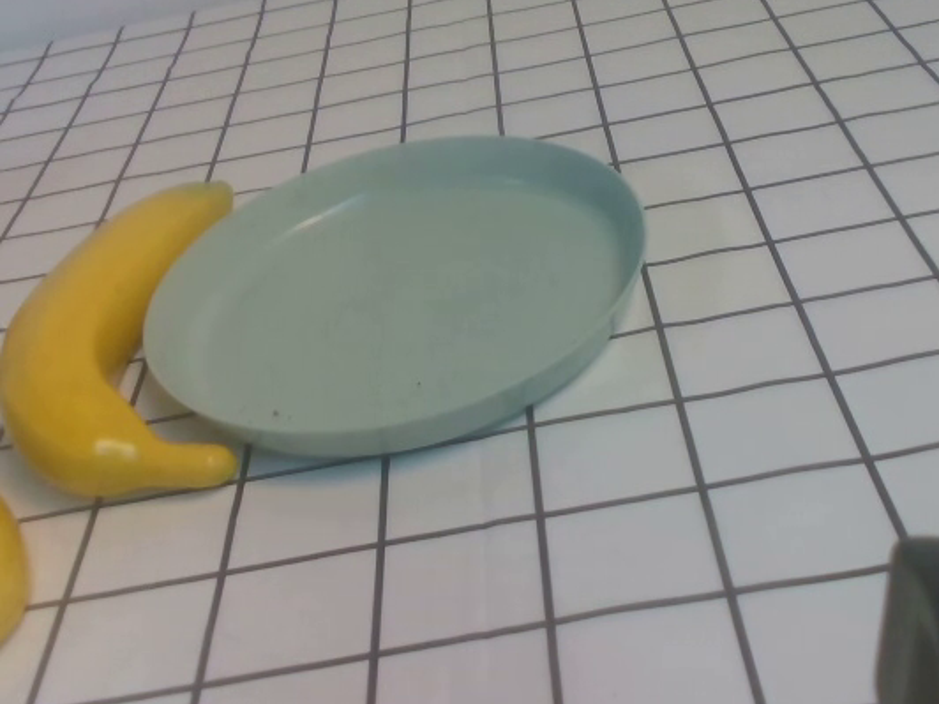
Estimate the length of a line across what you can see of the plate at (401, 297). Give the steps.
Real size ~ 18.4 cm
Edge pixels: (147, 351), (641, 247)
Size in the image = sqrt((641 - 147)**2 + (351 - 247)**2) = 505 px
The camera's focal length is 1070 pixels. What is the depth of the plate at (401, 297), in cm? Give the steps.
Distance = focal length * real size / size in the image = 1070 * 18.4 / 505 = 39.0 cm
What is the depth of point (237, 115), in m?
0.590
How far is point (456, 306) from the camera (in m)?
0.408
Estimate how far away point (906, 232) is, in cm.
40.5
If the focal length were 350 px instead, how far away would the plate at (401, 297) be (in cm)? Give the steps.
Distance = focal length * real size / size in the image = 350 * 18.4 / 505 = 12.8 cm
